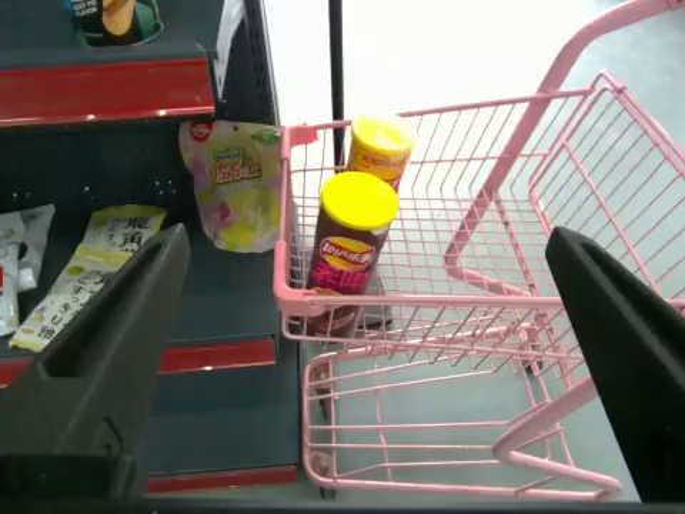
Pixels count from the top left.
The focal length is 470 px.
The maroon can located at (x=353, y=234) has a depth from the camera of 402 millimetres.
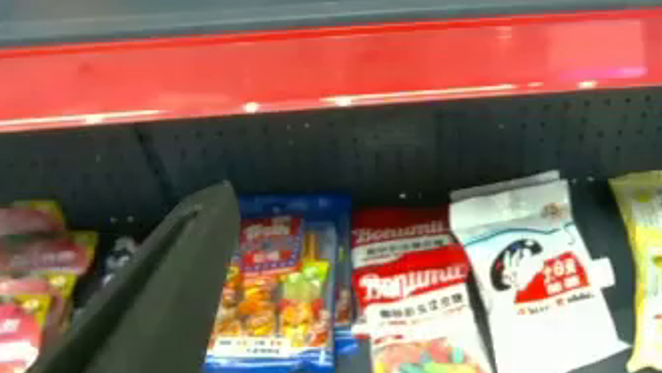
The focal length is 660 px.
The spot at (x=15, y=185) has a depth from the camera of 829 millimetres.
